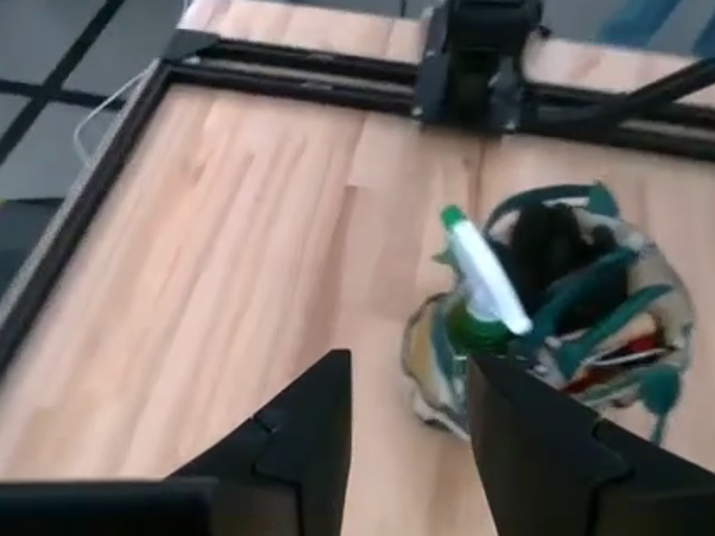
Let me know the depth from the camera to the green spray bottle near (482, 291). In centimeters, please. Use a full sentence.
The green spray bottle near (482, 291) has a depth from the camera of 33.8 centimeters.
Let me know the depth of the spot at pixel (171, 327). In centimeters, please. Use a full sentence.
The spot at pixel (171, 327) has a depth from the camera of 50.8 centimeters.
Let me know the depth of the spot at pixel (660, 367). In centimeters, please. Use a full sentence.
The spot at pixel (660, 367) has a depth from the camera of 33.3 centimeters.
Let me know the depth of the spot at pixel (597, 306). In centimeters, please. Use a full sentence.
The spot at pixel (597, 306) has a depth from the camera of 38.5 centimeters.
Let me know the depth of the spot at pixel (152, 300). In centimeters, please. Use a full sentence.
The spot at pixel (152, 300) has a depth from the camera of 52.3 centimeters.
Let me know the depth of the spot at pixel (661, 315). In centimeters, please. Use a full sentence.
The spot at pixel (661, 315) has a depth from the camera of 36.8 centimeters.
